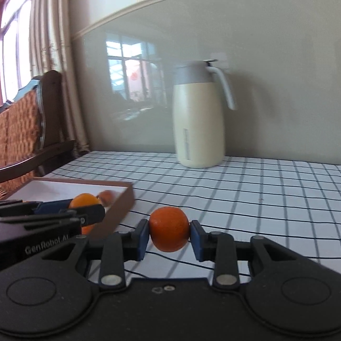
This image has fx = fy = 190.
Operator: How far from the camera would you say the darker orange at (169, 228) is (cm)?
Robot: Maybe 12.6 centimetres.
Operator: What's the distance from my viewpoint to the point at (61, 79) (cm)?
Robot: I'd estimate 71.0 centimetres.
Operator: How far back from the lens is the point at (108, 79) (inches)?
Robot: Roughly 27.0 inches.
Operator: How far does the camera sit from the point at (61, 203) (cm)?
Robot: The depth is 18.2 centimetres.
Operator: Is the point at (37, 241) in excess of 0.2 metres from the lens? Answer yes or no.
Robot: No.
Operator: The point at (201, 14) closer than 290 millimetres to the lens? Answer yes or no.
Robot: No.
